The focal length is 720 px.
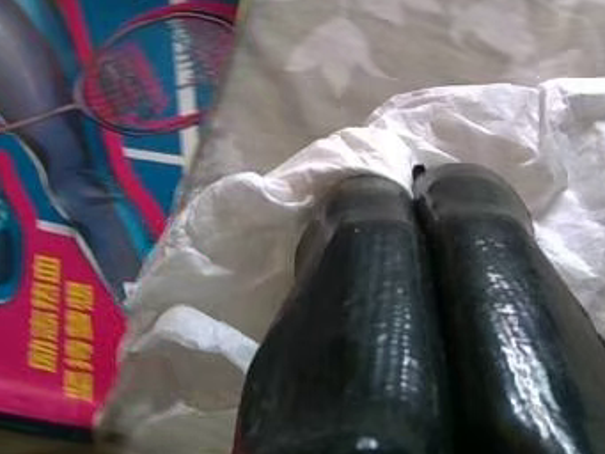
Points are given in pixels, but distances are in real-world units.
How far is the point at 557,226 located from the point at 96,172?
0.443 feet

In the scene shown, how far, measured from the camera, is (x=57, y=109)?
0.694ft

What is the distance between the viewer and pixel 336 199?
9.6 cm

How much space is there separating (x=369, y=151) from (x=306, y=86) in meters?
0.124

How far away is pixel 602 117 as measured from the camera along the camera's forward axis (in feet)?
0.371

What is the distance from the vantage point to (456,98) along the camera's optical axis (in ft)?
0.389

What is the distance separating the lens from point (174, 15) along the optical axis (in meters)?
0.226

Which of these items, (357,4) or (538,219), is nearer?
(538,219)

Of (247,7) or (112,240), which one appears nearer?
(112,240)

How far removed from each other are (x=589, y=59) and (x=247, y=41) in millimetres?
118

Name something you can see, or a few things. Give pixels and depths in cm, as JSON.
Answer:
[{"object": "crumpled white tissue", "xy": [540, 155], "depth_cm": 11.4}]

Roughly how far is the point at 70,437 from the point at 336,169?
0.359ft

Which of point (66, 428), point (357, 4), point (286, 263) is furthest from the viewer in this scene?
point (357, 4)

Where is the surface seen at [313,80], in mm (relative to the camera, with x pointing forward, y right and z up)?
(231, 3, 48)

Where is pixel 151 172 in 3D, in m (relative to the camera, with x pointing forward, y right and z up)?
(0.206, -0.042, 0.015)

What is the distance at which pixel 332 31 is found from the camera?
0.787 ft

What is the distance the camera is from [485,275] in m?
0.066

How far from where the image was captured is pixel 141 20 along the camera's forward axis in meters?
0.225
